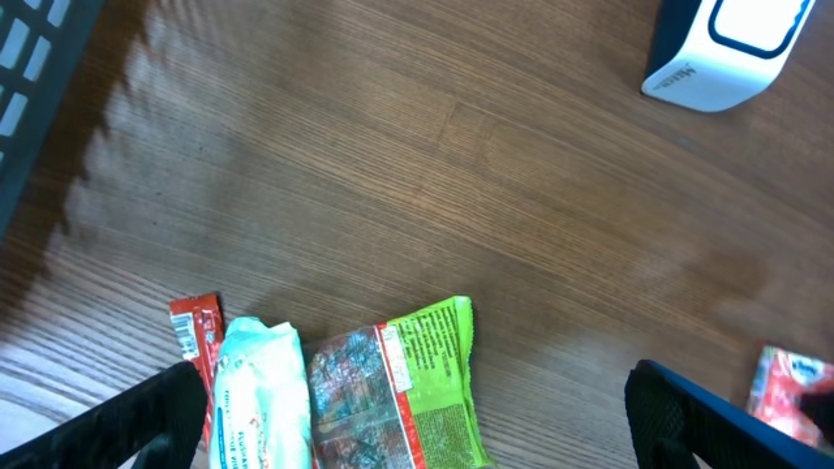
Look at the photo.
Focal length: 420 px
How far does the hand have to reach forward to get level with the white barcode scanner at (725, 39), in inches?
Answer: Roughly 11.2 in
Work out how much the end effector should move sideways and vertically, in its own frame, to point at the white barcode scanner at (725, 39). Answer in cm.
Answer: 23.5 cm to the right, 6.6 cm up
